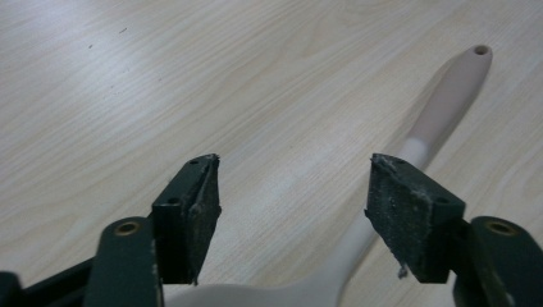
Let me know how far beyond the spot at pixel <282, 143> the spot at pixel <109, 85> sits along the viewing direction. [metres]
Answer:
0.036
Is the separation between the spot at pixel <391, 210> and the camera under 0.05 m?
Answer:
nope
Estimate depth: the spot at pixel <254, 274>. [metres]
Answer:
0.153
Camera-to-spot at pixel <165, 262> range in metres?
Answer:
0.073
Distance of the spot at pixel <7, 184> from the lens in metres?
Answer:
0.185
